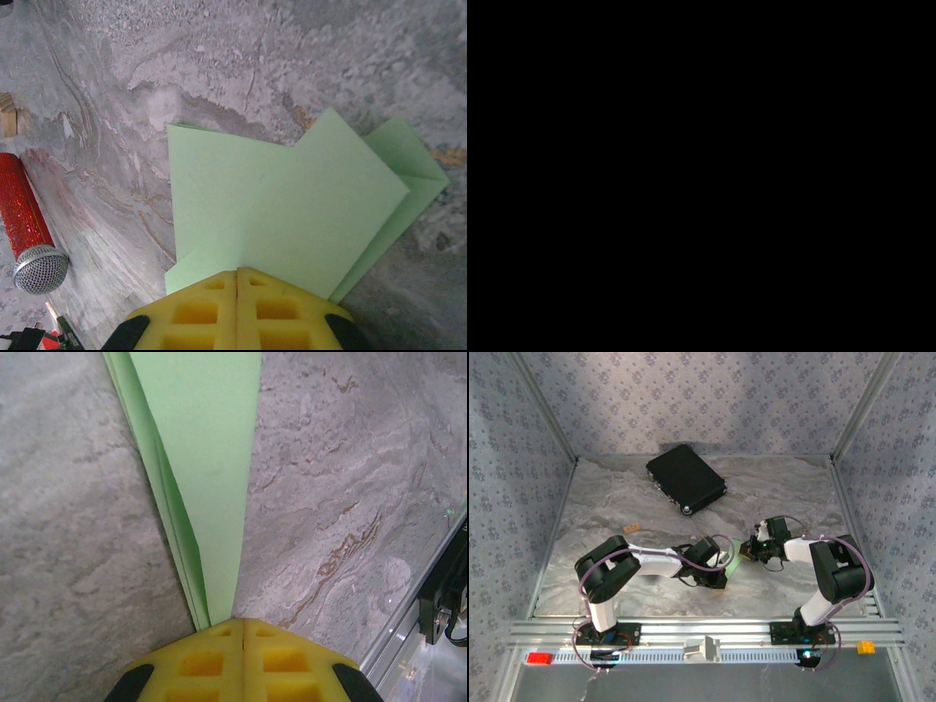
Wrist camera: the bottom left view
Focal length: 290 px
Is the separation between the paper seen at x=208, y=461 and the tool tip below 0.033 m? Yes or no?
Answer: No.
